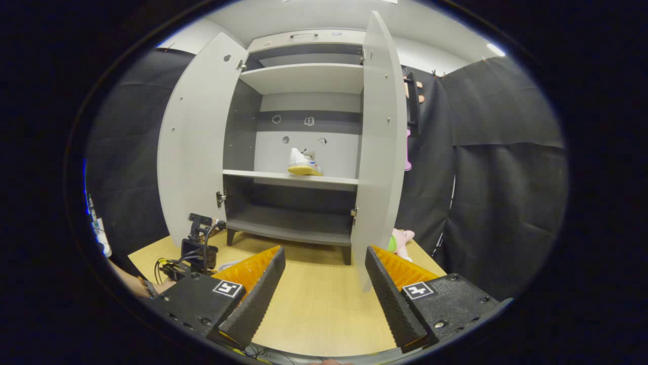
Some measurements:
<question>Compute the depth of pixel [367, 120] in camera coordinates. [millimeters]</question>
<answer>370</answer>
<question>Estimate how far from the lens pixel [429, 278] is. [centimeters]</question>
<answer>7.1</answer>
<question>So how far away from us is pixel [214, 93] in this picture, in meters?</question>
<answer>0.333</answer>
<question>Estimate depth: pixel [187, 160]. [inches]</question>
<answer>12.2</answer>
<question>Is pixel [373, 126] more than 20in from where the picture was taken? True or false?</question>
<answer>False.</answer>
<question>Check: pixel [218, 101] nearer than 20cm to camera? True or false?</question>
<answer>False.</answer>
